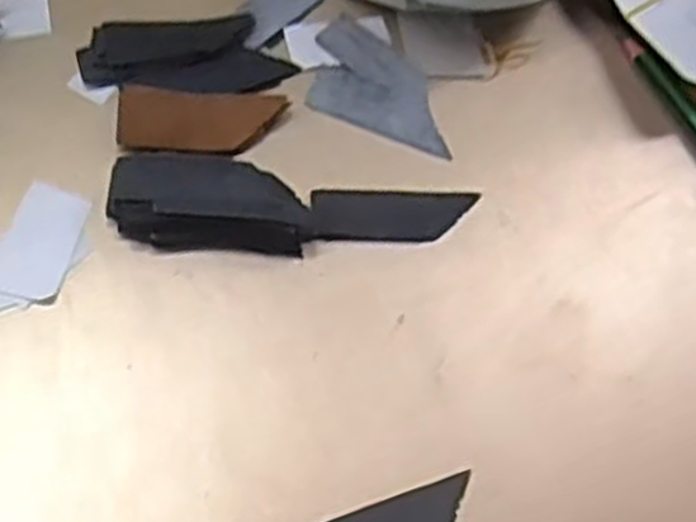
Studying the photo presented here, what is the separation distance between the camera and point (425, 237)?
15.39 inches

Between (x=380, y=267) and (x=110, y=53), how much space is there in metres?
0.150

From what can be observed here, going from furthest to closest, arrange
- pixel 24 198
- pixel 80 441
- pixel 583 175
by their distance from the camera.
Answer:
pixel 583 175, pixel 24 198, pixel 80 441

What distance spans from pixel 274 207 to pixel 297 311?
42mm

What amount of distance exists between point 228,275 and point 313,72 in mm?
107

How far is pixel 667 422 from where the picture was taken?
0.376 m

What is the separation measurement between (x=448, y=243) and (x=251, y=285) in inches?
3.26

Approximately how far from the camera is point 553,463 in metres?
0.358

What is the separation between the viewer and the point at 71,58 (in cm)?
39.9

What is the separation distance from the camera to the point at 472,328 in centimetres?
37.8

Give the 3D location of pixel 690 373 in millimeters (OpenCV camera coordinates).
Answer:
(131, 44, 387)

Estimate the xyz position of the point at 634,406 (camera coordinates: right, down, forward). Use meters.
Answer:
(0.107, 0.056, 0.375)

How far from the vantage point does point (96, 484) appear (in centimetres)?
32.5

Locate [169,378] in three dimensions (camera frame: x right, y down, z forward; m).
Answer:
(-0.068, 0.045, 0.348)

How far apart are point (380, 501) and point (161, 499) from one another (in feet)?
0.262

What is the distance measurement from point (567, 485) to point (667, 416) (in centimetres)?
5.2

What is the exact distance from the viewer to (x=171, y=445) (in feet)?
1.108

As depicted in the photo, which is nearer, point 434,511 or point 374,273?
point 434,511

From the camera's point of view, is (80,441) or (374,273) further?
(374,273)

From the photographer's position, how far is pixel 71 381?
1.113 feet

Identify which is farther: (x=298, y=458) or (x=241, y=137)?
(x=241, y=137)

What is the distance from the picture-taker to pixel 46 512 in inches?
12.43

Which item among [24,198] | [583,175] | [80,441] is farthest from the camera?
[583,175]
